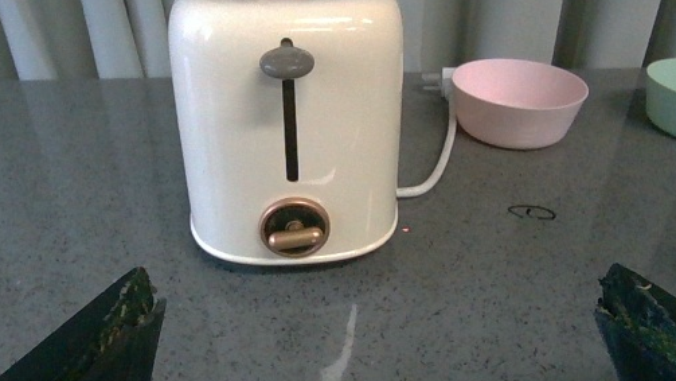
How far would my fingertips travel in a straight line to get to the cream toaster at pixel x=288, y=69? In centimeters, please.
I estimate 13.8 cm.
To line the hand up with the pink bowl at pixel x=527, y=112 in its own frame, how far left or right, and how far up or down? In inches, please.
Go 6.2 in to the right and 4.4 in down.
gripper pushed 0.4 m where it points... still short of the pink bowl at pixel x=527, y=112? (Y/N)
N
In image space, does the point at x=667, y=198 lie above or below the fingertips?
The point at x=667, y=198 appears above the fingertips in the shot.
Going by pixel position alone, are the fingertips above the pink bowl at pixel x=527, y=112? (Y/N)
N.
